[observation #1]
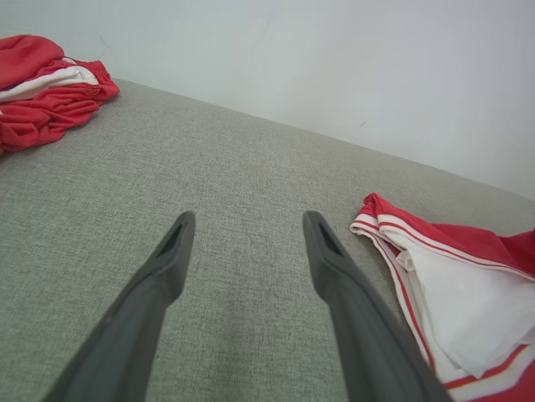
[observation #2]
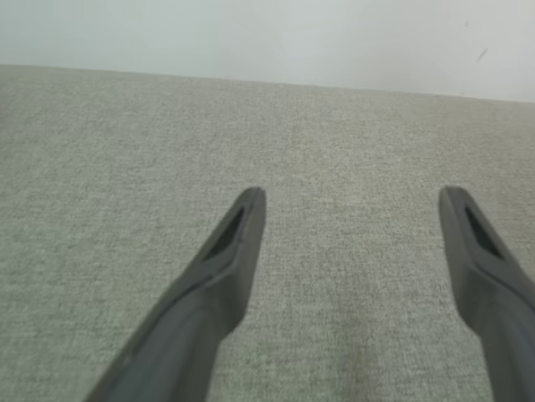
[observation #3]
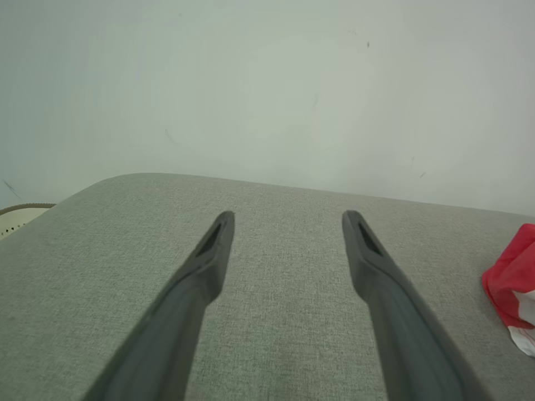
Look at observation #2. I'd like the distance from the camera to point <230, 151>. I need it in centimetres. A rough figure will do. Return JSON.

{"value_cm": 24}

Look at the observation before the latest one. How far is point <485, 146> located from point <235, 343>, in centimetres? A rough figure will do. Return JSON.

{"value_cm": 21}

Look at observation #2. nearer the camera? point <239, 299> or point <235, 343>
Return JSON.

{"value": "point <239, 299>"}

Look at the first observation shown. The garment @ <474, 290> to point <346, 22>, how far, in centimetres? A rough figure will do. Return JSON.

{"value_cm": 49}

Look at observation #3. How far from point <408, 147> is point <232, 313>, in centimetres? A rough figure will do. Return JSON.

{"value_cm": 50}

